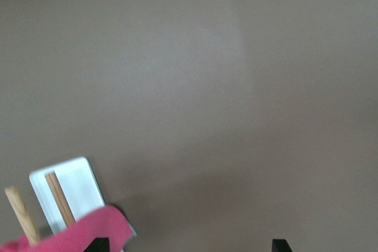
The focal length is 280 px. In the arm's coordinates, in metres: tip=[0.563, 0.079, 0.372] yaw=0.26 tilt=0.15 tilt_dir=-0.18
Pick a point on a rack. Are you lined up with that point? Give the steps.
Rack: at (74, 186)
Going straight down, the gripper lands at: (178, 143)
Offset right in the picture ≈ -0.196 m
Offset up in the picture ≈ -0.073 m
Picture right, in the arm's axes = (cos(yaw), sin(yaw)) = (cos(0.26), sin(0.26)) = (0.966, 0.257)
Picture up, in the arm's axes = (-sin(yaw), cos(yaw)) = (-0.257, 0.966)
Move = offset right × picture right + offset up × picture up = -0.196 × (0.966, 0.257) + (-0.073) × (-0.257, 0.966) = (-0.171, -0.121) m
Target = tip + move = (0.563, 0.079) + (-0.171, -0.121) = (0.392, -0.042) m
Distance to move = √((-0.171)² + (-0.121)²) = 0.209 m
Lined up (within 0.02 m)? 0.209 ≥ 0.02, so no
